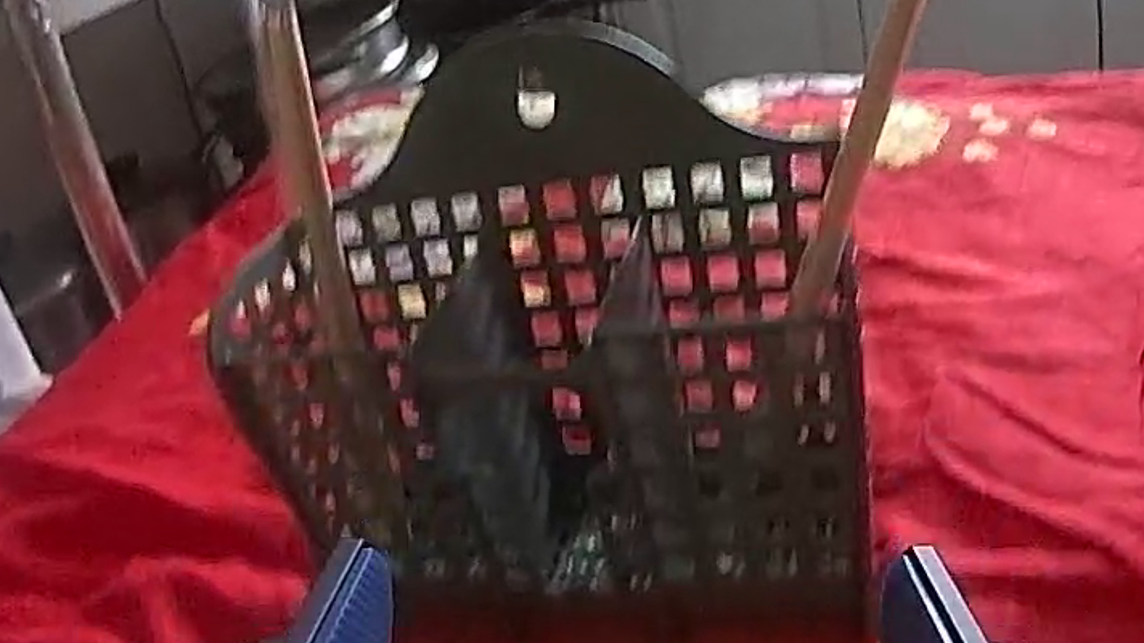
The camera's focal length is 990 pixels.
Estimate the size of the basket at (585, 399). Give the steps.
Actual span ≈ 16.7 cm
Opposite edges: (536, 601), (548, 26)
Span in pixels = √((548 − 536)² + (601 − 26)²) = 575 px
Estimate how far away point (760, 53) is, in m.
1.623
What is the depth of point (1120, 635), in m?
0.227
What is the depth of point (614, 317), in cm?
24.8
